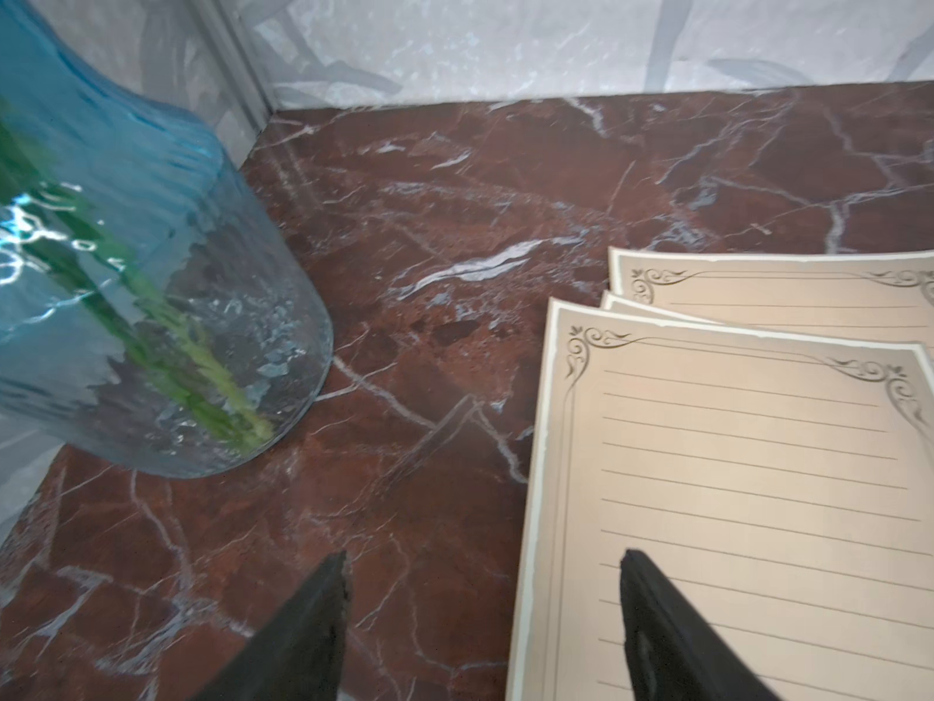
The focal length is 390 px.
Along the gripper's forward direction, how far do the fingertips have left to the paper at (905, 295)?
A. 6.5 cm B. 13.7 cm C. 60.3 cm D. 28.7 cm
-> B
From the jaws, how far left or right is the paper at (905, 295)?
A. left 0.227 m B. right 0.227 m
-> B
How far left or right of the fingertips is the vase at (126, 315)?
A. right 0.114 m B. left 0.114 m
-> B
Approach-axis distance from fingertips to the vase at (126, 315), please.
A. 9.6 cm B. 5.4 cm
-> B
